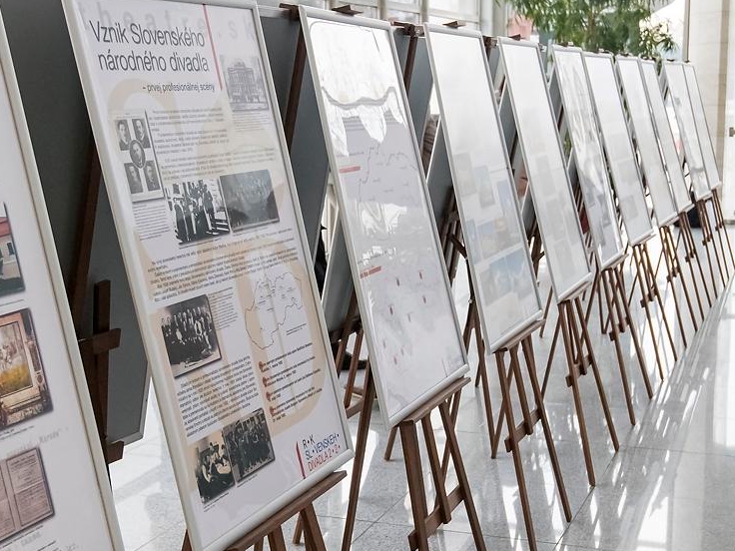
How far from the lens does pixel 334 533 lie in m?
4.14

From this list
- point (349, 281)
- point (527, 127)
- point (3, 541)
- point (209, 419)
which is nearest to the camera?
point (3, 541)

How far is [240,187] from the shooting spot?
239 centimetres

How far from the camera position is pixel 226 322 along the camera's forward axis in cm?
225

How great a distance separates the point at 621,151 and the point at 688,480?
205cm

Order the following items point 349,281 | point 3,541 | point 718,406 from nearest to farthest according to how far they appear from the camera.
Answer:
point 3,541
point 349,281
point 718,406

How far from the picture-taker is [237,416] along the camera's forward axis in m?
2.24

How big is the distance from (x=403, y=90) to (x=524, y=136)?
40.7 inches

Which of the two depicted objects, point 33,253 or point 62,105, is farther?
point 62,105

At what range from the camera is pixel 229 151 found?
2390 mm

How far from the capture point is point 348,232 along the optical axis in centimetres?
279

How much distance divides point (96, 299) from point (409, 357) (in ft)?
2.85

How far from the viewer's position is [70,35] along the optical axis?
207 centimetres

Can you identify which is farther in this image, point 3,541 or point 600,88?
point 600,88

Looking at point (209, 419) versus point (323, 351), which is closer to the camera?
point (209, 419)

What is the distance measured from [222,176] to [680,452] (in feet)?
11.1

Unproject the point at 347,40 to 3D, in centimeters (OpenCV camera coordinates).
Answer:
(-5, -60, 310)

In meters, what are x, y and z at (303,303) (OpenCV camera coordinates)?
(-0.14, 0.06, 2.54)

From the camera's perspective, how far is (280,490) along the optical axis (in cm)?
233

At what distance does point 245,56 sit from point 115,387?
76 cm

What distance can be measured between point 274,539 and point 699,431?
362cm

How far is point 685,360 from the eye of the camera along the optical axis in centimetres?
697

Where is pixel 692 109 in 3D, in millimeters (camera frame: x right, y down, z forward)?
(2739, -1400, 10261)
